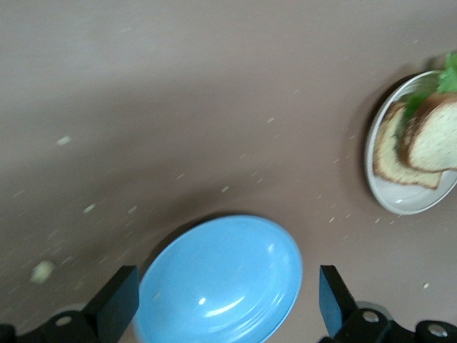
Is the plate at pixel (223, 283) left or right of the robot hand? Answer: left
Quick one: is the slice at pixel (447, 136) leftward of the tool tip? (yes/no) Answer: no
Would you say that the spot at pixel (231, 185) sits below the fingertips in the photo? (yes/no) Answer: no
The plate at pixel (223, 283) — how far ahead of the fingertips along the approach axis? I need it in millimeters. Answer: approx. 206 millimeters
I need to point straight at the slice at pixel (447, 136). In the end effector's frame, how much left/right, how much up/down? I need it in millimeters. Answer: 263 millimeters to the right, 68 millimeters up
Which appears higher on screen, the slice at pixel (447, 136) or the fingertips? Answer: the slice at pixel (447, 136)
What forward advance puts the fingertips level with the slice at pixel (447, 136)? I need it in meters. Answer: approx. 0.23 meters
